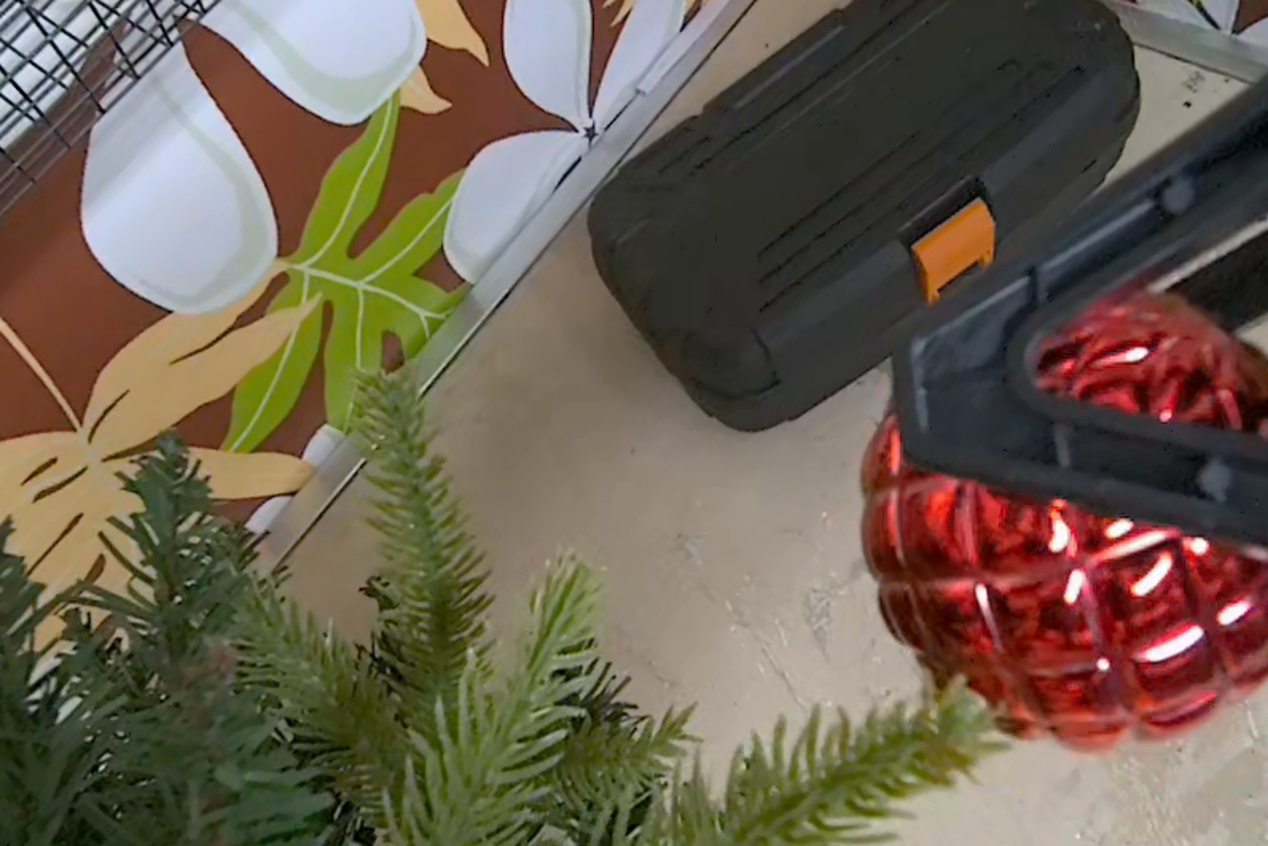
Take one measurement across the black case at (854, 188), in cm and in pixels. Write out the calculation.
Physical span: about 25.1 cm
Edge pixels: (649, 345), (1102, 1)
Span in pixels = sqrt((1102 - 649)^2 + (345 - 1)^2) = 569 px
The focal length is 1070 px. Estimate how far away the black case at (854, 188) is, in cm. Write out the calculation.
Distance from the camera = focal length * physical span / span in pixels = 1070 * 25.1 / 569 = 47.2 cm
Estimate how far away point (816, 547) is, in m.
0.483
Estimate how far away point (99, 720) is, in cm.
17.1
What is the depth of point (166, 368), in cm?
50.9
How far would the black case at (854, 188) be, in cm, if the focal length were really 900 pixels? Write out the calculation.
Distance from the camera = focal length * physical span / span in pixels = 900 * 25.1 / 569 = 39.7 cm
